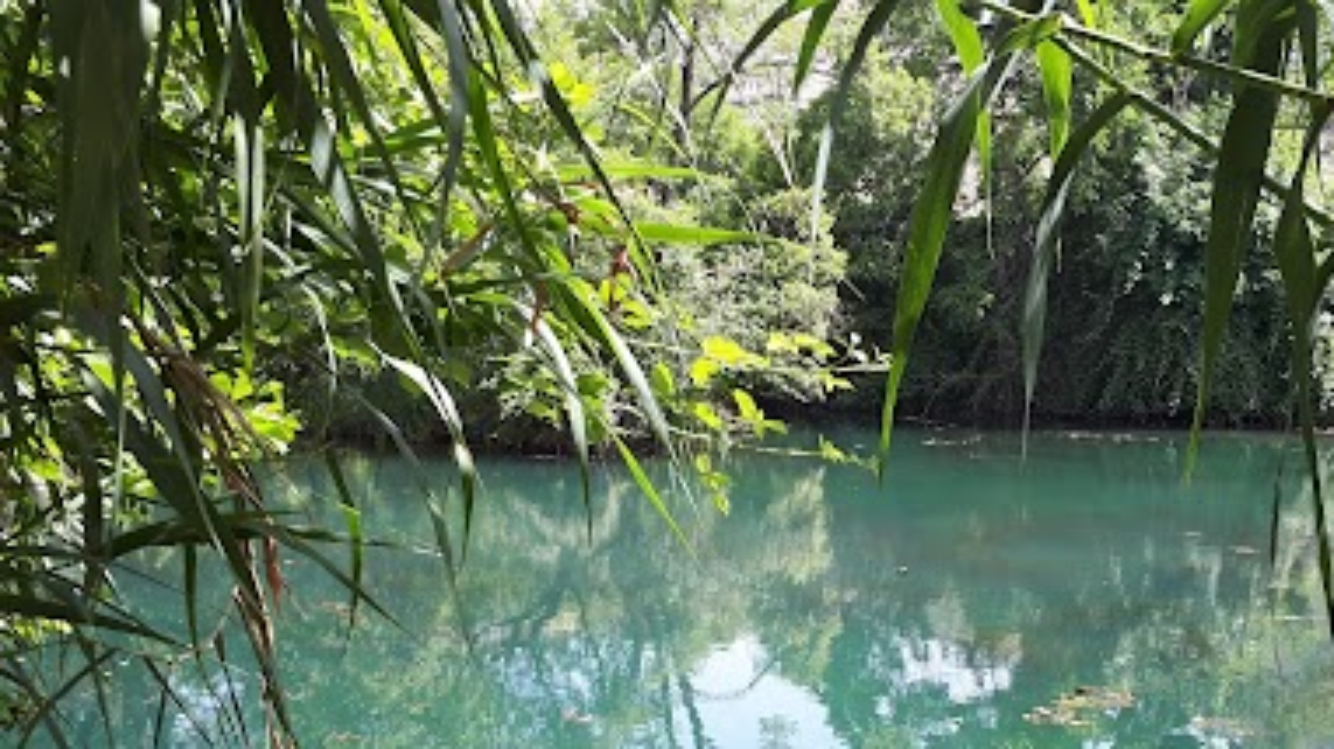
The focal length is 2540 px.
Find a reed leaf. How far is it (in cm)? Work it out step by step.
Position in the image: (1055, 239)
Endpoints: (1024, 442), (1108, 96)
Apparent size = sqrt((1108 - 1024)**2 + (442 - 96)**2) = 356 px
Actual size ~ 29.8 cm
Distance from the camera = focal length * actual size / apparent size = 2540 * 29.8 / 356 = 212.6 cm
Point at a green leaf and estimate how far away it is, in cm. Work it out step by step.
Position in the image: (933, 229)
Endpoints: (880, 456), (992, 61)
Apparent size = sqrt((992 - 880)**2 + (456 - 61)**2) = 411 px
Actual size ~ 34.2 cm
Distance from the camera = focal length * actual size / apparent size = 2540 * 34.2 / 411 = 211.4 cm
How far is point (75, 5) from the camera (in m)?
1.626
